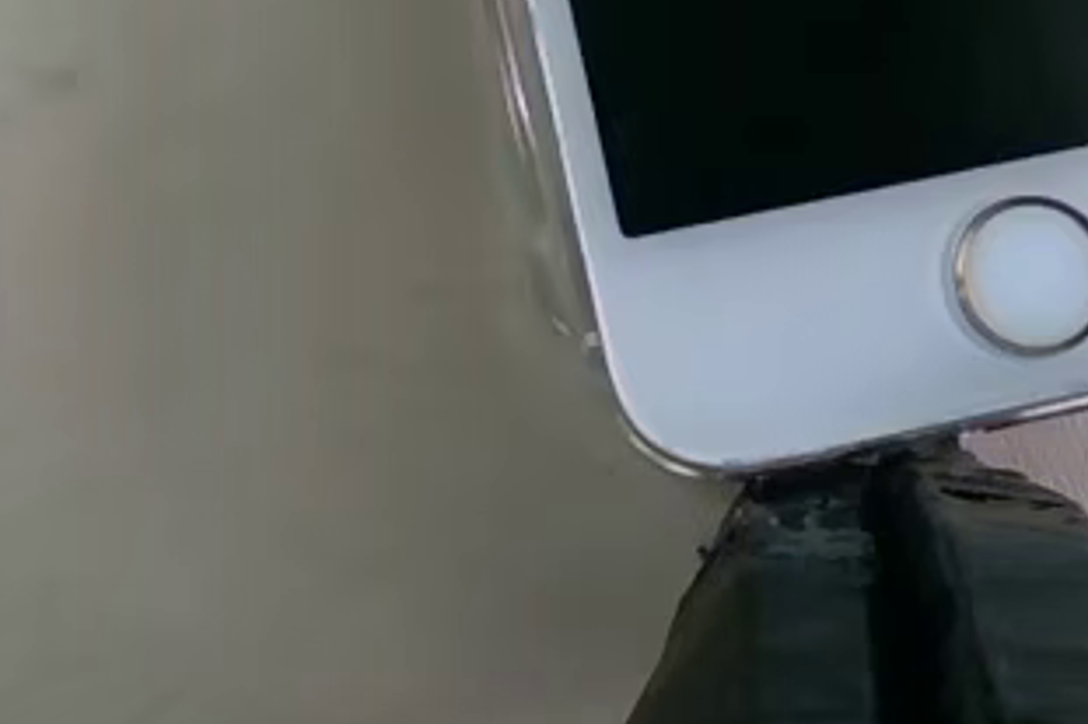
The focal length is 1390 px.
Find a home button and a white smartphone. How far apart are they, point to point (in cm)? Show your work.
Home button: pixel (1033, 271), depth ~ 9.1 cm
White smartphone: pixel (953, 75), depth ~ 9.2 cm
Offset in the image plane ~ 1.4 cm
Depth offset = 9.2 - 9.1 = 0.1 cm
Straight-line distance = sqrt(offset in the image plane**2 + depth offset**2) = sqrt(1.4**2 + 0.1**2) = 1.4 cm
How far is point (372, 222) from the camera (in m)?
0.102
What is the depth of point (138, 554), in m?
0.098
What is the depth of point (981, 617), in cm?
7.0
